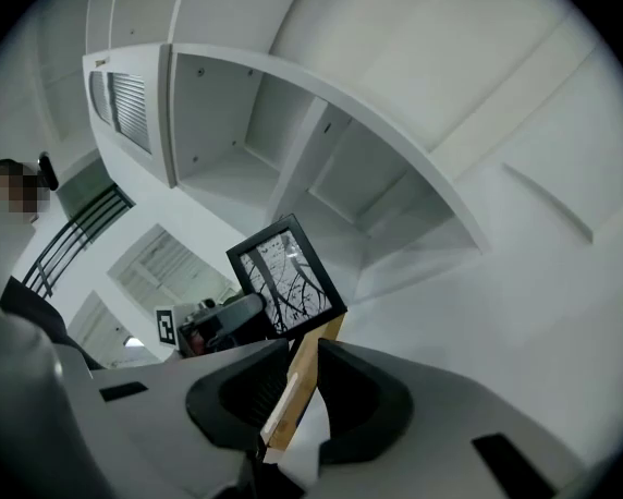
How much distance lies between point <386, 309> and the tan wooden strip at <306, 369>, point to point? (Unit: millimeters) Going straight from point <386, 309> to the tan wooden strip at <306, 369> covers 420 mm.
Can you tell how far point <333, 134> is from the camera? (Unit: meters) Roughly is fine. The distance from the camera to point <333, 134> is 0.24 m.
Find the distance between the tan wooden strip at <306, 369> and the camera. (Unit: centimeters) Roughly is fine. The tan wooden strip at <306, 369> lies at roughly 50 cm from the camera.
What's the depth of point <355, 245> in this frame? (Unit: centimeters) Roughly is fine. The distance from the camera to point <355, 245> is 45 cm.
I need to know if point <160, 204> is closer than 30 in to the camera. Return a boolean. false
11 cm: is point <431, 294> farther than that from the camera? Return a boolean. true
